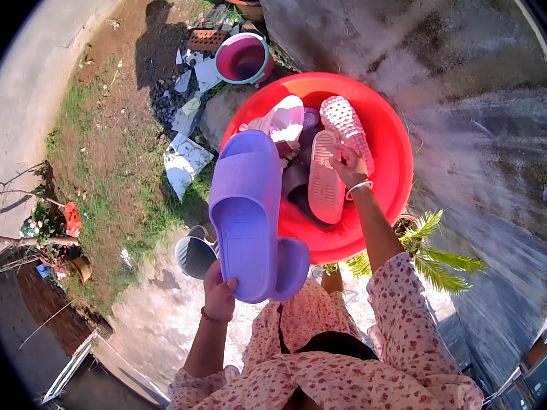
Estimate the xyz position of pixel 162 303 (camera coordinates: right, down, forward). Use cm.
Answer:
(-104.2, 89.9, 161.0)

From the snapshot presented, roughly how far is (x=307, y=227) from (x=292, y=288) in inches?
15.37

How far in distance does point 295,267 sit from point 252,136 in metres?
0.22

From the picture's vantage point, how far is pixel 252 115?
56.7cm

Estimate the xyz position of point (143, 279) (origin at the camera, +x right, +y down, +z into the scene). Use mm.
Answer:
(-1182, 660, 1548)

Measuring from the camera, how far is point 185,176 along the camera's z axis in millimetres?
1194

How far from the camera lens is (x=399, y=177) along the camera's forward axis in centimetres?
46.3

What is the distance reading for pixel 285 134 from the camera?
616mm

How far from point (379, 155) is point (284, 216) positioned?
368mm

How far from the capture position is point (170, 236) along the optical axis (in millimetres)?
1349

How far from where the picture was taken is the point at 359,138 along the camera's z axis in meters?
0.58

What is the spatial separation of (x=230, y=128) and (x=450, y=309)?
2250 millimetres

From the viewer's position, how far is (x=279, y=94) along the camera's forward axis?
0.56 metres

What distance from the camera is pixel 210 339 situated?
31.7cm

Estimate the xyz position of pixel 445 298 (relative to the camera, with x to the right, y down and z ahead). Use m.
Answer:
(1.519, 0.851, 1.274)

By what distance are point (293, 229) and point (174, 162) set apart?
919 mm

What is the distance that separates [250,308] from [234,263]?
134.9 cm

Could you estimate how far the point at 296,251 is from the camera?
1.053ft
